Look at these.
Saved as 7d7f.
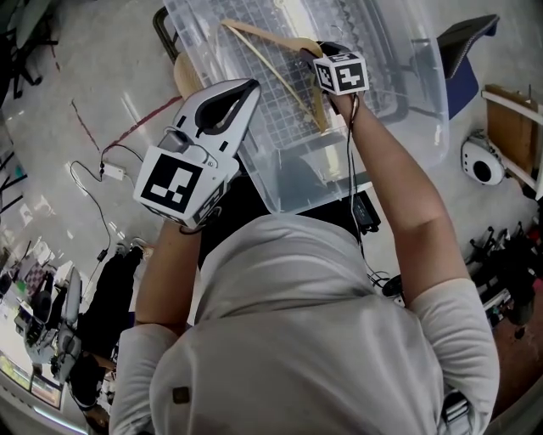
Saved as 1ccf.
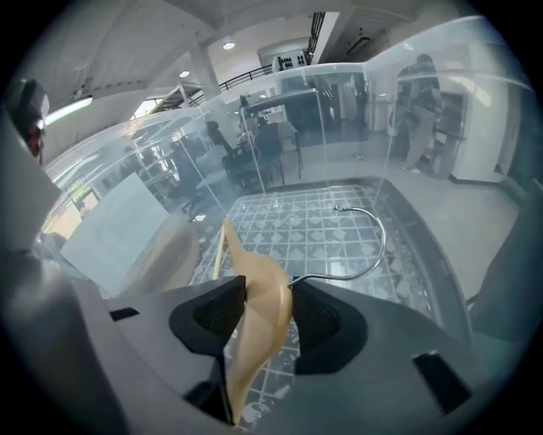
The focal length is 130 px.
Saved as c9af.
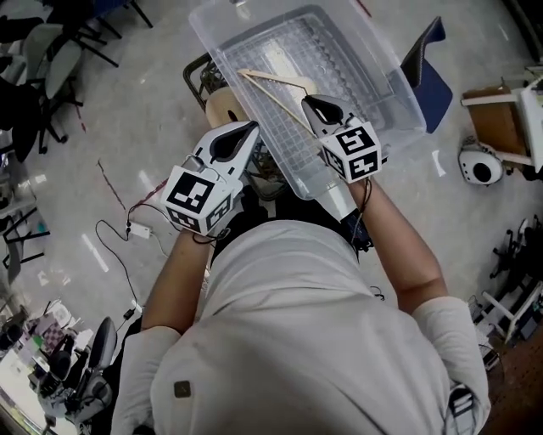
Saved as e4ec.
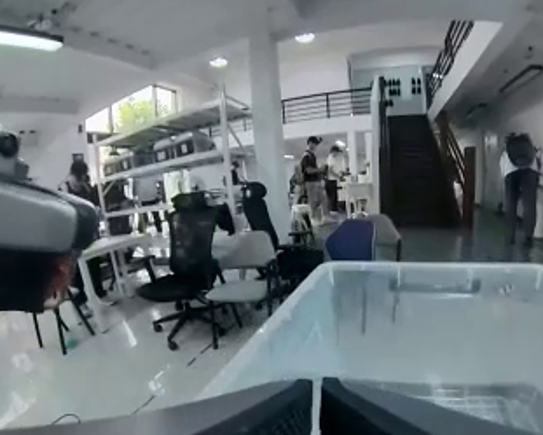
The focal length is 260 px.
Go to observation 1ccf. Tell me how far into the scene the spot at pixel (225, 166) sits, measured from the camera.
~37 cm
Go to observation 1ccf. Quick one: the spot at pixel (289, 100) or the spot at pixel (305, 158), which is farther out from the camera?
the spot at pixel (305, 158)
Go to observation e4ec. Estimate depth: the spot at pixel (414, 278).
~43 cm
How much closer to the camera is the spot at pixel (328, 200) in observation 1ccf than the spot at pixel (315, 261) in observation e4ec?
200 cm
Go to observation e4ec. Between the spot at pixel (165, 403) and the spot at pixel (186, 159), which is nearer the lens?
the spot at pixel (165, 403)
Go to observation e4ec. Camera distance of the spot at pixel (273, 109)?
~258 cm
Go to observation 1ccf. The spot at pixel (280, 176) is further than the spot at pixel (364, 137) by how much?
~13 cm
